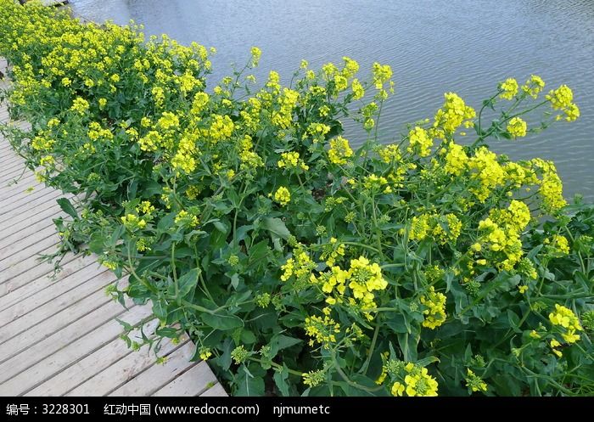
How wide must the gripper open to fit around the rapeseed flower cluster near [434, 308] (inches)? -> 2.4 inches.
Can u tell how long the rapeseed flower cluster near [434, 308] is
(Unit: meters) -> 0.122 meters.
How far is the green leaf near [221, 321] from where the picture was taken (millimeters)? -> 1646 millimeters.
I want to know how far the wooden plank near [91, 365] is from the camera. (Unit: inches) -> 76.6 inches.
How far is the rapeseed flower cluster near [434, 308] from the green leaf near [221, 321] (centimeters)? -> 63.5 centimeters.
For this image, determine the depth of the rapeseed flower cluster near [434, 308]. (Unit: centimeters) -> 156.5 centimeters.
